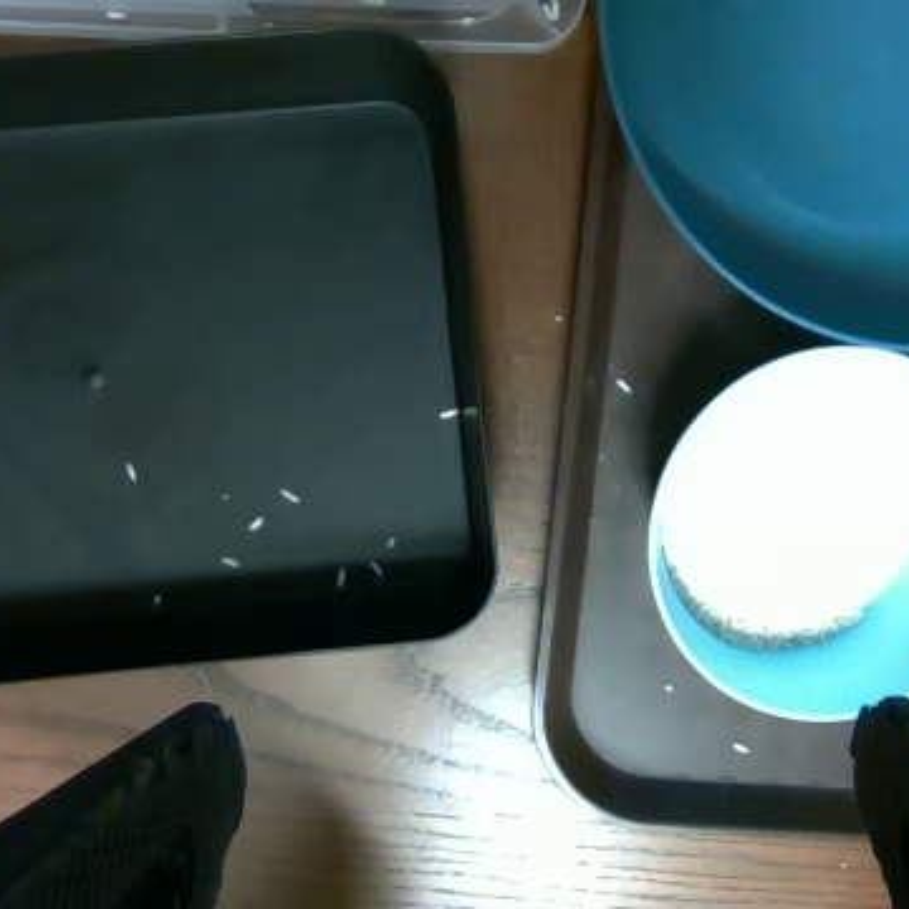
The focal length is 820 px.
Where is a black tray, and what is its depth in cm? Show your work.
Position in the image: (99, 256)
Opposite edges: (63, 55), (114, 666)
Apparent size = √((114 − 63)² + (666 − 55)²) = 613 px
Physical size ≈ 20.4 cm
Distance from the camera = focal length × physical size ÷ apparent size = 820 × 20.4 ÷ 613 = 27.3 cm
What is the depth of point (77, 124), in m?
0.27
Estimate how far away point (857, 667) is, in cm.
28.2
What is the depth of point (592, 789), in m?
0.31
